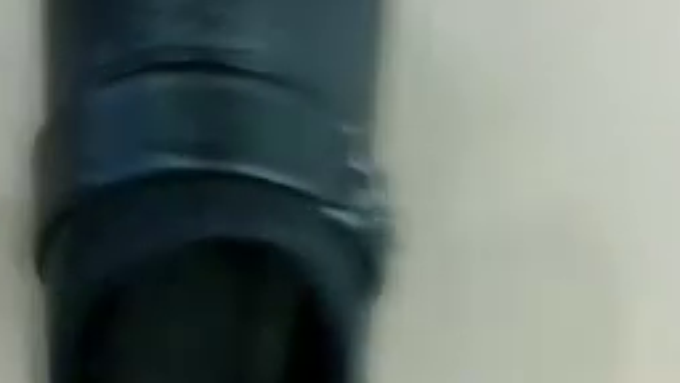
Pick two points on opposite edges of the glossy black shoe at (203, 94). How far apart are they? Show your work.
True span ≈ 7.0 cm
Edges: (49, 94), (373, 94)
Span in the image = 373 - 49 = 324 px
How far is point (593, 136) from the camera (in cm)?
28.9
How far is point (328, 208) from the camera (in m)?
0.187
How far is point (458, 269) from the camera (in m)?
0.294
